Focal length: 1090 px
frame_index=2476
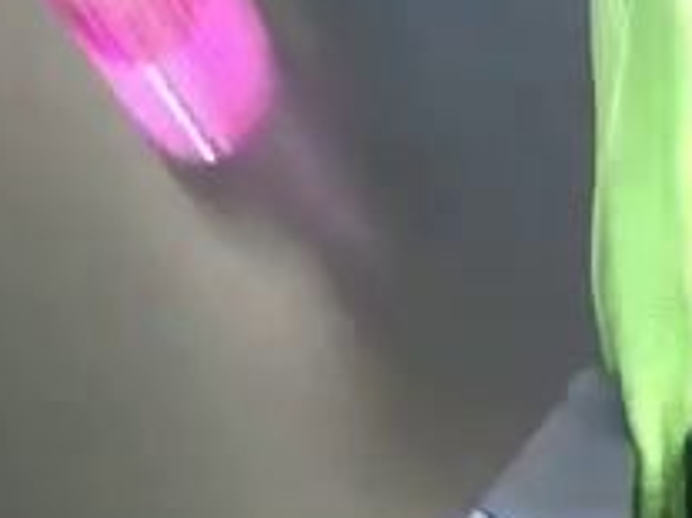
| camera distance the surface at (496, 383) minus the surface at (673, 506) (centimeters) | 16 |
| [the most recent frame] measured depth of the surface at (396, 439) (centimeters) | 25 |
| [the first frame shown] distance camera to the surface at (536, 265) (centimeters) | 26 |
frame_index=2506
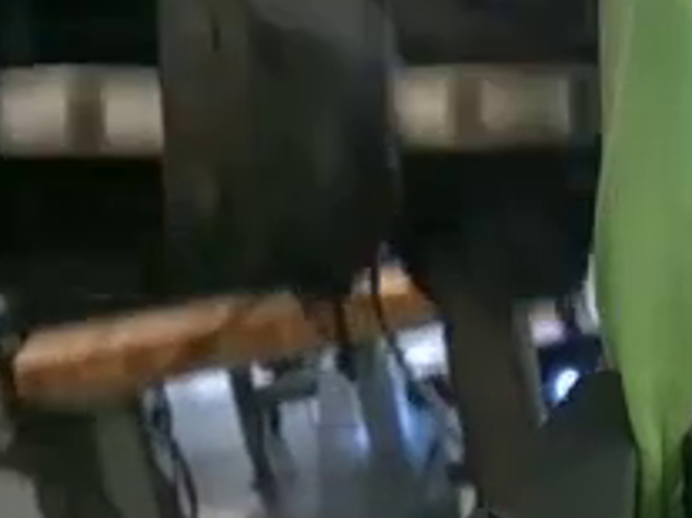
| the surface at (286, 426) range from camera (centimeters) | 271 |
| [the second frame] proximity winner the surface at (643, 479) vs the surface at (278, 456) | surface at (643, 479) |
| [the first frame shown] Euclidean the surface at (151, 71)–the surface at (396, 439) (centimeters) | 11 |
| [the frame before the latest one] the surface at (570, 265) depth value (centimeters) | 26 |
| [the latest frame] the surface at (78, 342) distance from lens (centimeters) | 156 |
